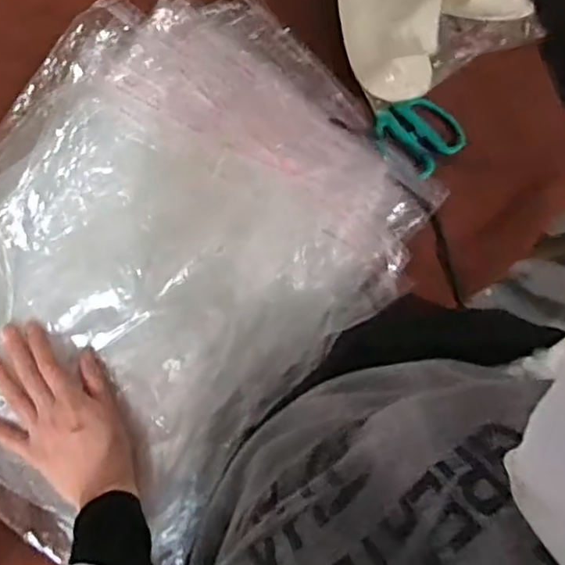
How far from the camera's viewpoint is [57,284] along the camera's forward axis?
0.583 metres

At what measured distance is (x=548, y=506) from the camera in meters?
0.217

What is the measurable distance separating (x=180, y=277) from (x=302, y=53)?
0.282m

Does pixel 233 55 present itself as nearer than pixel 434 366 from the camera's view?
No

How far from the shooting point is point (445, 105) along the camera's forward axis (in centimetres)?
65.7

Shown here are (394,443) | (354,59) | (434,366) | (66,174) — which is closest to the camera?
(394,443)

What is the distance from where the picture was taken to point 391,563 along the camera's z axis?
0.929 ft

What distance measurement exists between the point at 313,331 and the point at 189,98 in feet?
0.825

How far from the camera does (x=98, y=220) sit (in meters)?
0.581

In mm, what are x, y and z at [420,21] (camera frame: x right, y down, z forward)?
(143, -273, 611)

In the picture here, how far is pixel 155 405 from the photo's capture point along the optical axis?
0.586 m

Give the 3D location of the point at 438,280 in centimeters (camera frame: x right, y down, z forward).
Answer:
(15.0, -1.2, 65.3)

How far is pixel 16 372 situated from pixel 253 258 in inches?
9.50

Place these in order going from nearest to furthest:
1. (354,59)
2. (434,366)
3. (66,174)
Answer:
(434,366) → (66,174) → (354,59)

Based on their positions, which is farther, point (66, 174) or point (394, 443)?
point (66, 174)

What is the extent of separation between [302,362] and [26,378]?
0.250 metres

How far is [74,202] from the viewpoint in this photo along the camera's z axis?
0.570 m

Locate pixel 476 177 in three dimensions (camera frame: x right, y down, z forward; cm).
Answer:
(20.3, -12.0, 67.8)

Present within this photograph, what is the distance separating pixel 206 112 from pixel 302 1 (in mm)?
188

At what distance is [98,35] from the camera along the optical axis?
553 mm

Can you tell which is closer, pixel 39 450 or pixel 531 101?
pixel 39 450

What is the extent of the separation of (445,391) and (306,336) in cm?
25.7

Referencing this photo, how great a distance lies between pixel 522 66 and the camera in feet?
2.044
